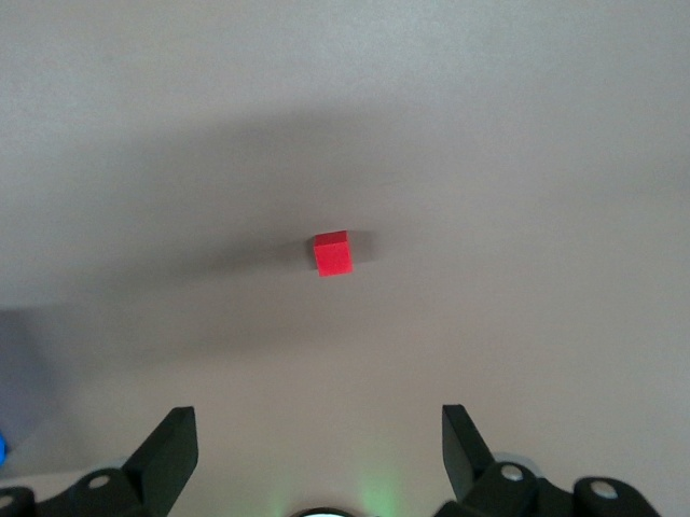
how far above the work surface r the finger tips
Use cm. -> 30.2 cm.
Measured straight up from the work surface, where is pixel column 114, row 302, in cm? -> 0.0 cm.
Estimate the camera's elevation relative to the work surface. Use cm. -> 42.8 cm.
